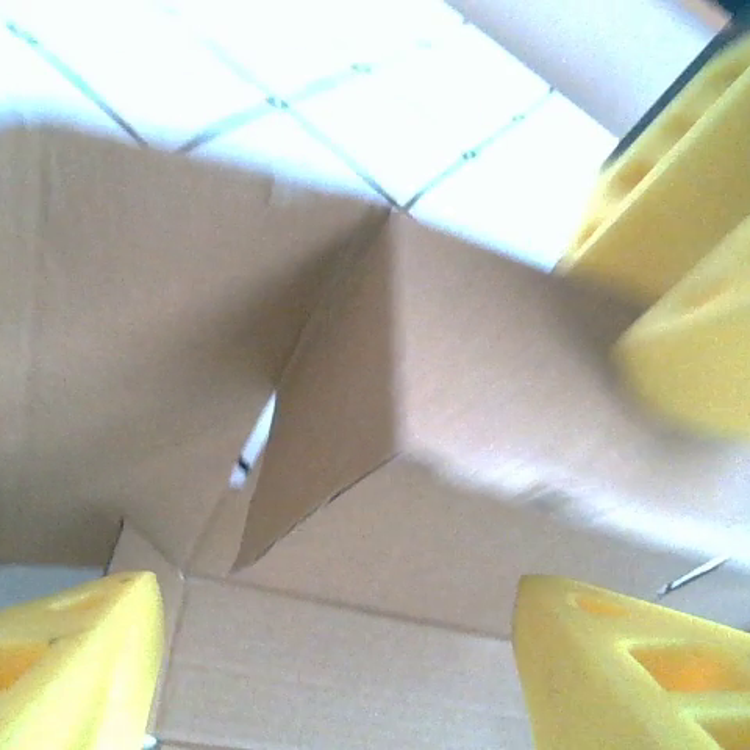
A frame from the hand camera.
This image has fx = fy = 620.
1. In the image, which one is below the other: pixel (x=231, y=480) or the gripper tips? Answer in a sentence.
In the image, the gripper tips are below pixel (x=231, y=480).
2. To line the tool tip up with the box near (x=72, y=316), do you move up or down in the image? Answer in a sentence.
Shift up, then it points at the box near (x=72, y=316).
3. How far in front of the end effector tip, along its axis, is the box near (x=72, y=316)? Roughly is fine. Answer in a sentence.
That'd be 3 cm.
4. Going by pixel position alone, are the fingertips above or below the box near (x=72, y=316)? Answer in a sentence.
The fingertips appear below the box near (x=72, y=316) in the picture.
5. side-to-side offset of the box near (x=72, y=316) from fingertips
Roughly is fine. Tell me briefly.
5 cm to the left, roughly.
